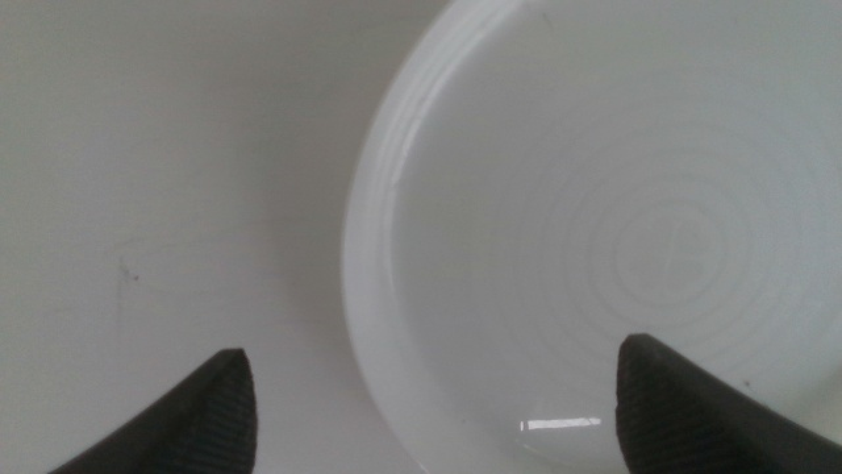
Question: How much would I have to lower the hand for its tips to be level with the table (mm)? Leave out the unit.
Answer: 61

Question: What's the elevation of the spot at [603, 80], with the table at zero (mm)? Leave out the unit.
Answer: 0

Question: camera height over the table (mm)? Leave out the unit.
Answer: 168

